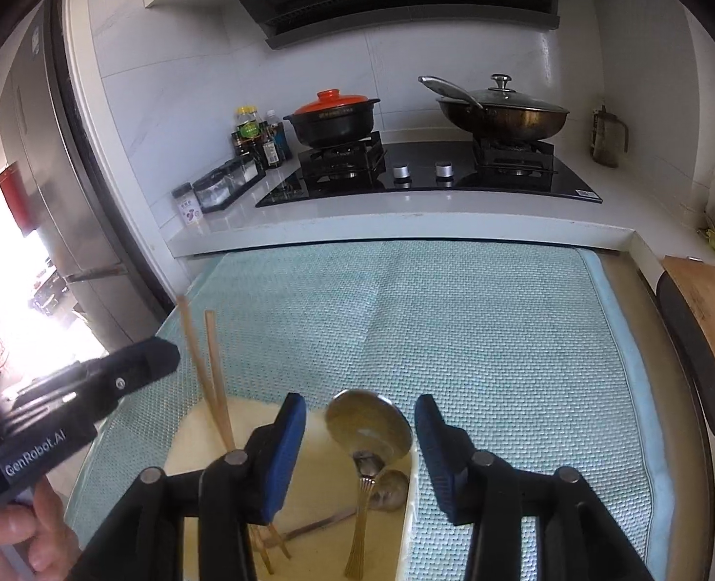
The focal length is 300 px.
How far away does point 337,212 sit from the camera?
1.748 feet

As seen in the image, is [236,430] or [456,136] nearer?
[236,430]

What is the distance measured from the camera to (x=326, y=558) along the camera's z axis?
177 millimetres

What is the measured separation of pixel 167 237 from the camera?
66.1cm

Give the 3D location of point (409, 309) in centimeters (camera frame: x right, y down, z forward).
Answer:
(6.9, 2.5, 39.2)

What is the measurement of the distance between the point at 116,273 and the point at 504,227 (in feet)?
3.424

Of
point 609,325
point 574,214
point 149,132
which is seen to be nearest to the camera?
point 609,325

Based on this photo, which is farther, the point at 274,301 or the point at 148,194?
the point at 148,194

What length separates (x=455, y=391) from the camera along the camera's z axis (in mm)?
288

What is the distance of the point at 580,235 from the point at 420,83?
0.708 metres

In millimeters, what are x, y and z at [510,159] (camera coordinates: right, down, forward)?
(342, -304, 569)

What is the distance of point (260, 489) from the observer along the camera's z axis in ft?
0.209

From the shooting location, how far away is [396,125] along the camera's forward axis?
2.962 feet

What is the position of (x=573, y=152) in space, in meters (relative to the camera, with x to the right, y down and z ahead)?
(0.699, -0.475, 0.715)

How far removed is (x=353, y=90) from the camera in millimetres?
846

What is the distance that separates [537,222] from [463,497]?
481 mm

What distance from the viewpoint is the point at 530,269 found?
405 mm

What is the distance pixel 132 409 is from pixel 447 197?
0.638 meters

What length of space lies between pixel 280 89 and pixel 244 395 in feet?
3.349

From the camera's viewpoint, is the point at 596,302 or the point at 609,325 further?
the point at 596,302

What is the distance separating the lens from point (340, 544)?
185 mm

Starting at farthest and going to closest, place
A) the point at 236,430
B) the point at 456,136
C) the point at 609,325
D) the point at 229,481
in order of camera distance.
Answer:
the point at 456,136
the point at 609,325
the point at 236,430
the point at 229,481

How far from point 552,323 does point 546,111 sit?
1.494 feet
